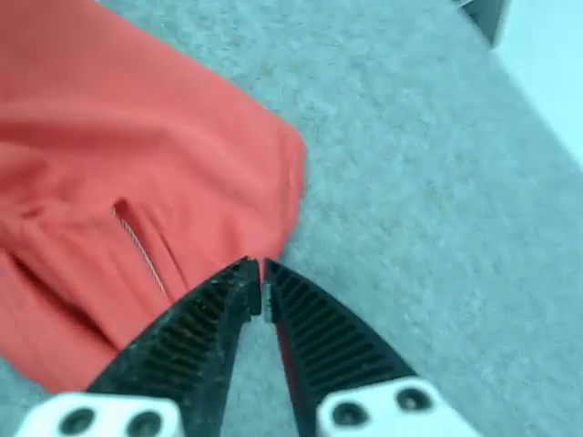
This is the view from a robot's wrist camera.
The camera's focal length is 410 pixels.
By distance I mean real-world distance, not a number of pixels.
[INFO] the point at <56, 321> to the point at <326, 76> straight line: 23.7 centimetres
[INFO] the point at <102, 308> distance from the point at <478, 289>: 31.1 centimetres
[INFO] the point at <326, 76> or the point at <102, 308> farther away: the point at <326, 76>
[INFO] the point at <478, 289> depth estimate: 37.1 centimetres
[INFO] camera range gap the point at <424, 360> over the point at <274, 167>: 5.8 centimetres
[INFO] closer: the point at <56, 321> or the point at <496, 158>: the point at <56, 321>
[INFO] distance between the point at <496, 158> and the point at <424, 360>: 20.8 centimetres
